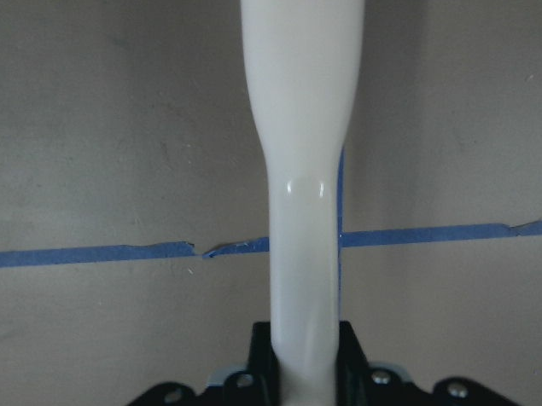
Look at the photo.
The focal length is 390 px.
Input: Which is farther from the spot the photo was taken from, point [521, 252] or point [421, 77]?
Output: point [521, 252]
Input: Does point [88, 309] fall at a range of less than 9.9 centimetres from the camera? Write 1 for yes and 0 for no.
Output: 0
Input: Camera-to-point [85, 49] range in cm?
Output: 19.3
Input: Less than 40 centimetres from the camera: is that where point [148, 184] is? Write 1 for yes and 0 for no.
Output: 1
Input: does point [335, 135] sit further than 21 centimetres away from the lens
Write 1 for yes and 0 for no.
Output: 0
Input: What's the camera's distance to point [498, 30] in cm?
Output: 19.7
